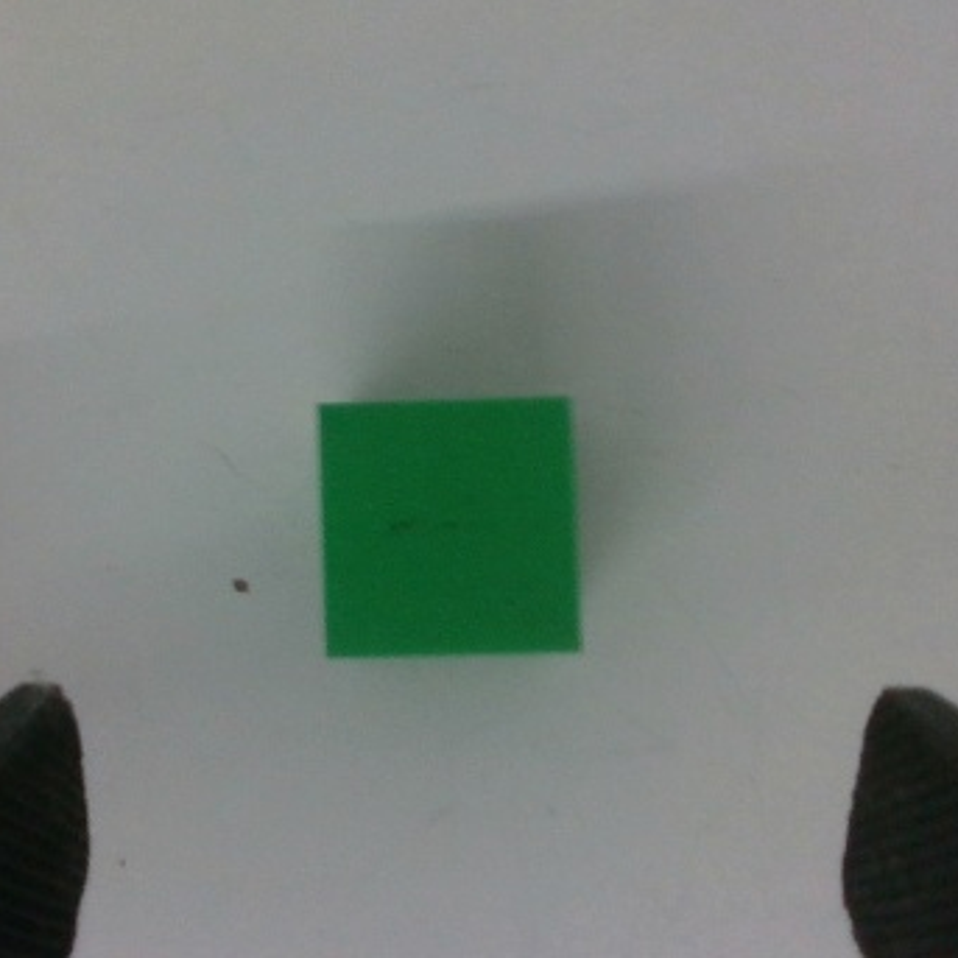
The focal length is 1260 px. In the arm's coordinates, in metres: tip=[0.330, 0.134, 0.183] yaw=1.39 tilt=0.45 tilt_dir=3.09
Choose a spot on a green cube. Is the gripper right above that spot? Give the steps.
Green cube: pixel (451, 529)
Going straight down, the gripper lands at: (470, 663)
Gap right in the picture ~ -0.004 m
Gap up in the picture ~ 0.029 m
Picture right, in the arm's axes = (cos(yaw), sin(yaw)) = (cos(1.39), sin(1.39)) = (0.180, 0.984)
Picture up, in the arm's axes = (-sin(yaw), cos(yaw)) = (-0.984, 0.180)
Move = gap right * picture right + gap up * picture up = -0.004 * (0.180, 0.984) + 0.029 * (-0.984, 0.180) = (-0.029, 0.001) m
New position = tip + move = (0.330, 0.134) + (-0.029, 0.001) = (0.301, 0.135) m
Distance to move = sqrt((-0.029)**2 + 0.001**2) = 0.029 m
Lined up (within 0.02 m)? 0.029 >= 0.02, so no
